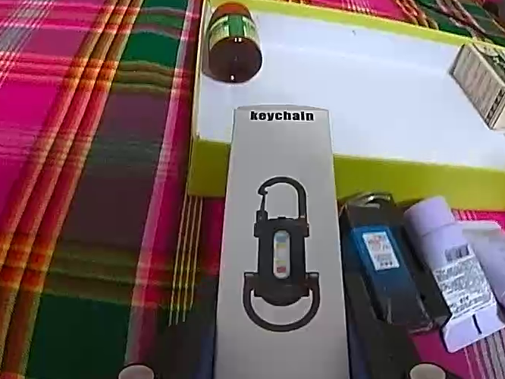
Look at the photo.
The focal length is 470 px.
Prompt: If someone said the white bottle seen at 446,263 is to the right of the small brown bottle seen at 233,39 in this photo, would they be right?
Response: yes

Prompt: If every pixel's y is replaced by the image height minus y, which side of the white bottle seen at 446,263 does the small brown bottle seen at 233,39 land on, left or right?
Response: left

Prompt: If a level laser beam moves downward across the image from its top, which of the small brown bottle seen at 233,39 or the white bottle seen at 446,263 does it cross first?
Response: the small brown bottle

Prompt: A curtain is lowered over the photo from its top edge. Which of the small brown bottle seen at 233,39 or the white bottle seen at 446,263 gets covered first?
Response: the small brown bottle

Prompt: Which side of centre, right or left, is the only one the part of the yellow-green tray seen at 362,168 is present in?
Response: right

